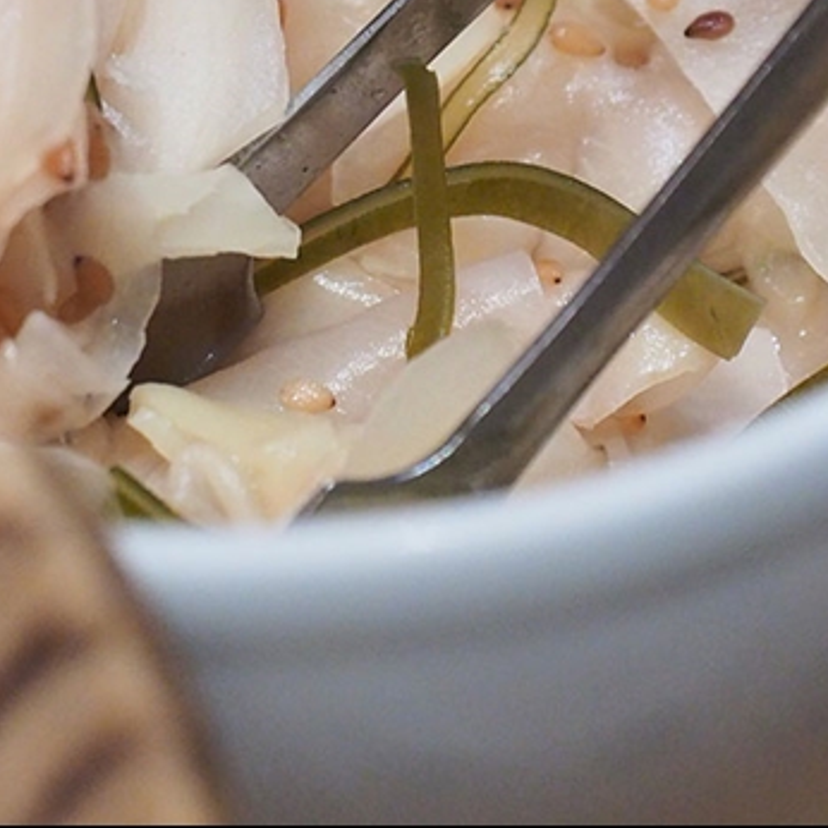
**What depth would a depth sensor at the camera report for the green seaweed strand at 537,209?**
210mm

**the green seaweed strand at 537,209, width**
4mm

